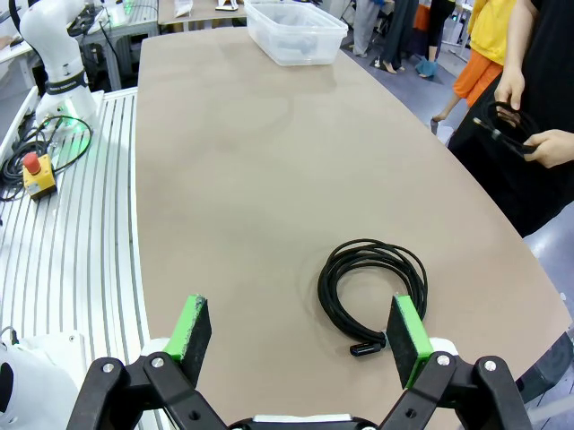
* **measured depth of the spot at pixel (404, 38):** 2886 millimeters
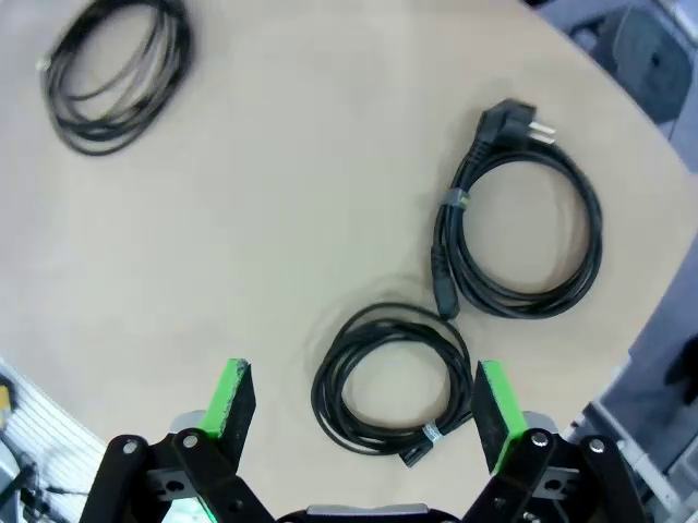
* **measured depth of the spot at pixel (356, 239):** 304 millimeters
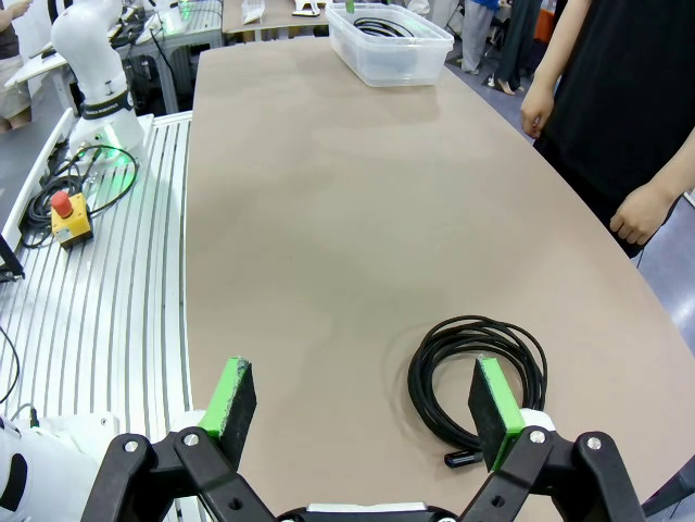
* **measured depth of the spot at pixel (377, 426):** 330 millimeters
